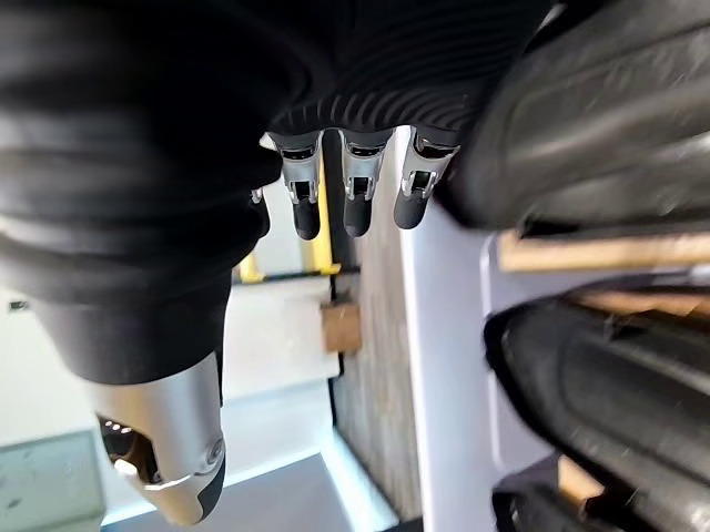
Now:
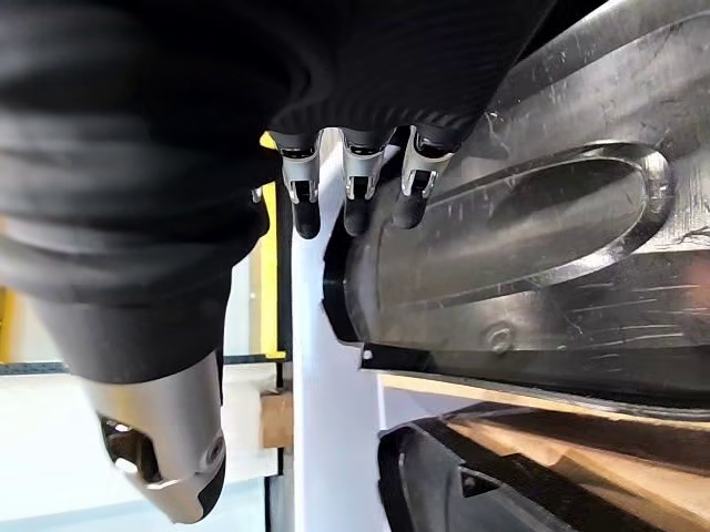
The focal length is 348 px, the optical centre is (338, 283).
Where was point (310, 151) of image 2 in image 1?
on the gripper
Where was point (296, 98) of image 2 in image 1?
on the gripper
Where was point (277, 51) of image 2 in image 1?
on the gripper
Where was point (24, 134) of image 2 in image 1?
on the gripper
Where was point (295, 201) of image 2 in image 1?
on the gripper
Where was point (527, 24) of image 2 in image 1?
on the gripper
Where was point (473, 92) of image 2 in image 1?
on the gripper
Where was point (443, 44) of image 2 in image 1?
on the gripper
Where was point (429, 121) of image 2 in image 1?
on the gripper
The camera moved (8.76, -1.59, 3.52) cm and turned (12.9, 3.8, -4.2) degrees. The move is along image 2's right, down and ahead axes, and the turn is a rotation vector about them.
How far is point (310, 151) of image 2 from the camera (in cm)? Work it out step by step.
In image 1: it moves with the camera, so can't triangulate
Depth by eye ≈ 14.5 cm
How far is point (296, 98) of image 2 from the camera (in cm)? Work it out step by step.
In image 1: it moves with the camera, so can't triangulate
Depth by eye ≈ 6.3 cm
